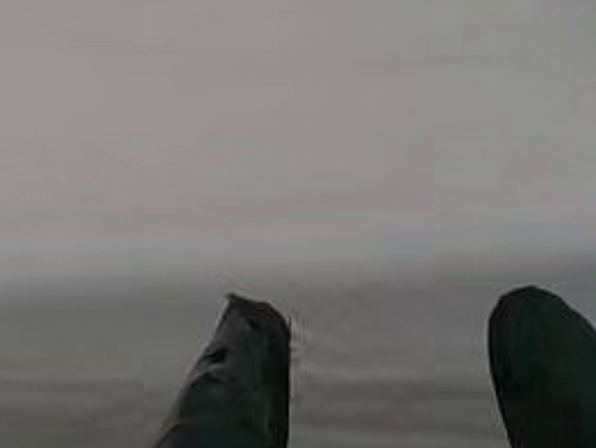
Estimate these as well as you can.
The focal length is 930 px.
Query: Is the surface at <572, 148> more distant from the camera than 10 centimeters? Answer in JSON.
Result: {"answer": true}
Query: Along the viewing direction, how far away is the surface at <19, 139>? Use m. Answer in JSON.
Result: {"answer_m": 0.317}
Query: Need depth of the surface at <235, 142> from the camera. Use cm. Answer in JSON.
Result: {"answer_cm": 30.4}
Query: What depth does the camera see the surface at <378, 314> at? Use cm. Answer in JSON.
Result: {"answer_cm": 27.6}
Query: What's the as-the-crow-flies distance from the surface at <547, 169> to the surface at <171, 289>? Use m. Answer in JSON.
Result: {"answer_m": 0.118}
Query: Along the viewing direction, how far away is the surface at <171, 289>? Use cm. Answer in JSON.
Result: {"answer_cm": 28.0}
